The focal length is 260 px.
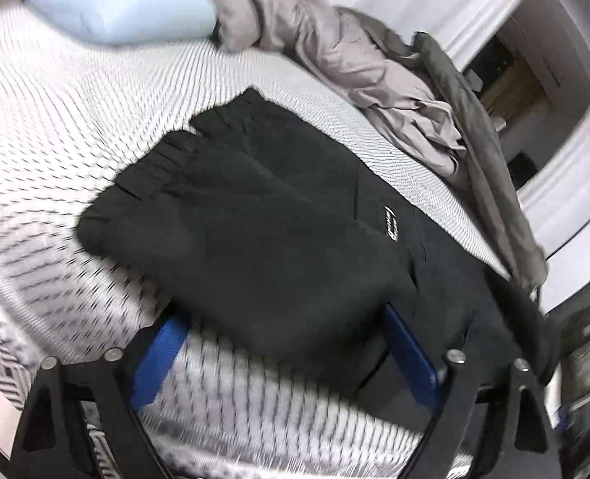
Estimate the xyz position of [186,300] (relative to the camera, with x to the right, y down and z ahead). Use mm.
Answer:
(-50, 28, 109)

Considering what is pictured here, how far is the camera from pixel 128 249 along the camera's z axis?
11.2 cm

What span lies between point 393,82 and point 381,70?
0.053 metres

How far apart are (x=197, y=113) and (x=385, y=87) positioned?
0.575m

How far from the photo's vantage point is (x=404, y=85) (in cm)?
61.7

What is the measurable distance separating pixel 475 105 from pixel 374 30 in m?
0.525

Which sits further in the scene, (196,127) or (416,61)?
(416,61)

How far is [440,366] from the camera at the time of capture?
6.9cm

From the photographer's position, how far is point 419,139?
2.042 feet

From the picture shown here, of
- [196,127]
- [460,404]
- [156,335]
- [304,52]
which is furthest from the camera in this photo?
[304,52]

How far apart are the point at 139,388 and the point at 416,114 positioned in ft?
2.581

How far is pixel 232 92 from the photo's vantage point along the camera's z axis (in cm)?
35.7

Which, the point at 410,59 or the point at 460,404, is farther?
the point at 410,59

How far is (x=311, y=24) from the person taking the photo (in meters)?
0.555

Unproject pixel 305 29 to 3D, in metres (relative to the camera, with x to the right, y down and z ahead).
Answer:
(0.036, -0.587, 0.545)

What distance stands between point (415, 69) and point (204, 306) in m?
1.133

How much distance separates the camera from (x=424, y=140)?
625 millimetres

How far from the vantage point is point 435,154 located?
0.634 m

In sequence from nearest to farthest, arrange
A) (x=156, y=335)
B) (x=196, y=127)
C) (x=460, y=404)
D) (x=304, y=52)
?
1. (x=460, y=404)
2. (x=156, y=335)
3. (x=196, y=127)
4. (x=304, y=52)

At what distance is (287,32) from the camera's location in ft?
1.694

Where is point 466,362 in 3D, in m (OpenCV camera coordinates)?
(0.061, 0.043, 0.068)

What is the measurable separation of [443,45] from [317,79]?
51.69 inches

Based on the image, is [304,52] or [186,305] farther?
[304,52]
